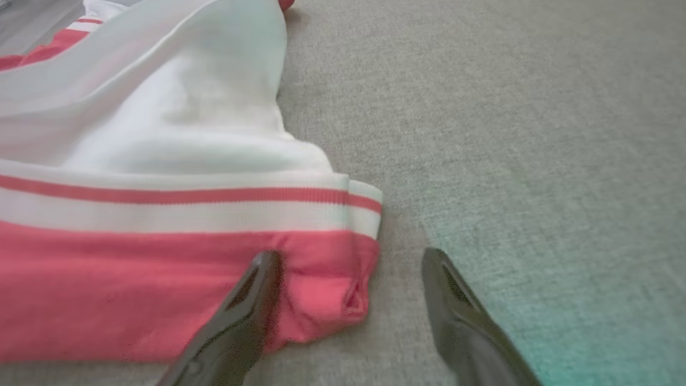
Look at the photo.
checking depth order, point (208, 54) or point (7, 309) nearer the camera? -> point (7, 309)
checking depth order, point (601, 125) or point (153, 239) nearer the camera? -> point (153, 239)
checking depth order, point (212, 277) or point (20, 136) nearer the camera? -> point (212, 277)
